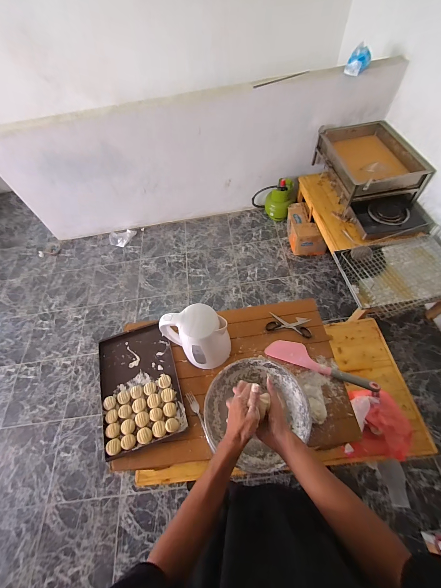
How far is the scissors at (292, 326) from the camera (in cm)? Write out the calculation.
Opposite edges: (265, 325), (311, 334)
Physical size across the view ≈ 16.2 cm
Apparent size = √((311 − 265)² + (334 − 325)²) = 47 px
Focal length ≈ 250 px
Distance from the camera = focal length × physical size ÷ apparent size = 250 × 16.2 ÷ 47 = 86.2 cm
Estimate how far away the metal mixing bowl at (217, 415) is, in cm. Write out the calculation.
Opposite edges: (257, 357), (257, 474)
Physical size across the view ≈ 32.2 cm
Apparent size = 474 − 357 = 117 px
Distance from the camera = focal length × physical size ÷ apparent size = 250 × 32.2 ÷ 117 = 68.8 cm
